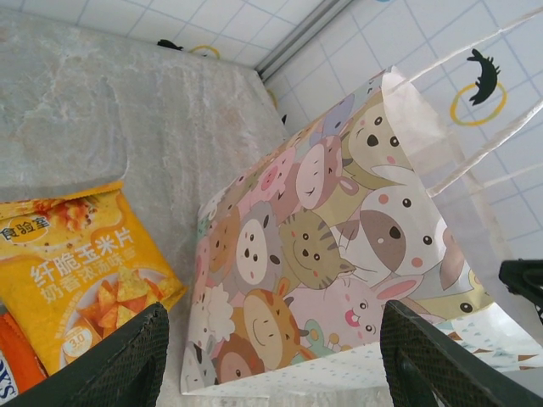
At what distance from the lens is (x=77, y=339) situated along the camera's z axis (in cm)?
24.4

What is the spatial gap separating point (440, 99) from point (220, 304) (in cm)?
51.0

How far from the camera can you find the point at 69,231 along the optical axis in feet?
0.896

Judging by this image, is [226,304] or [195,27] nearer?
[226,304]

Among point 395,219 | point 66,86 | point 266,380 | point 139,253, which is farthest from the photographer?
point 66,86

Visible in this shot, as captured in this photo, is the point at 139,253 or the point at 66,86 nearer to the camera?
the point at 139,253

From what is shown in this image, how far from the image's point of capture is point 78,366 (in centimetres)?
6.1

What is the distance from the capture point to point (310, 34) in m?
0.643

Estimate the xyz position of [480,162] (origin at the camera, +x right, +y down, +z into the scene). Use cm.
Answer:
(34.7, -7.1, 54.5)

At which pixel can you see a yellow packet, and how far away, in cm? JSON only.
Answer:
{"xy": [84, 281], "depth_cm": 26.3}

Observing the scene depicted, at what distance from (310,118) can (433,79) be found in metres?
0.240

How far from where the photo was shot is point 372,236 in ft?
0.612

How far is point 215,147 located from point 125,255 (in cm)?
22.9

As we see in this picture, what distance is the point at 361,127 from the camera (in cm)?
20.4

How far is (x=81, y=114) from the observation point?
0.350 meters

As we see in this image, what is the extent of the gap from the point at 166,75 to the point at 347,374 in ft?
1.437

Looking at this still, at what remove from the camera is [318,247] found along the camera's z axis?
0.691ft

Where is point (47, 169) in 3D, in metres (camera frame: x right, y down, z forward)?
(-0.204, -0.033, 0.301)
